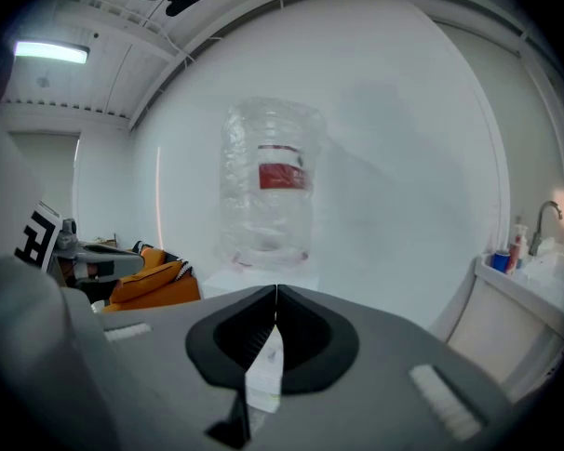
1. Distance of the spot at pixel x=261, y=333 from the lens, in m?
0.089 meters
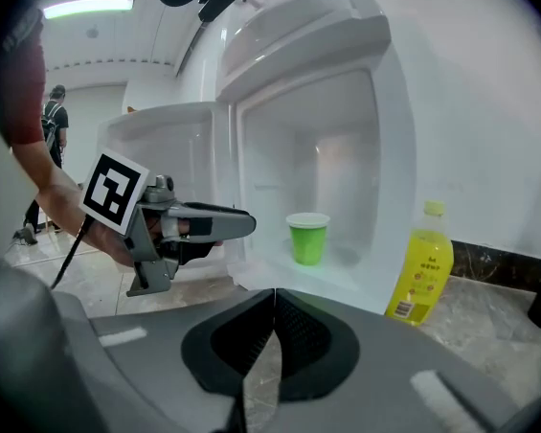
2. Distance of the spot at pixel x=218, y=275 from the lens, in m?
0.344 meters
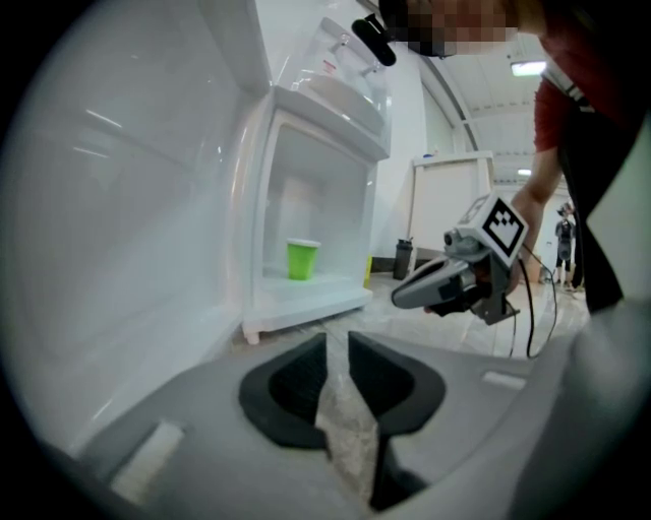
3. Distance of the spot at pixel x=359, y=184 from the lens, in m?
0.364 meters
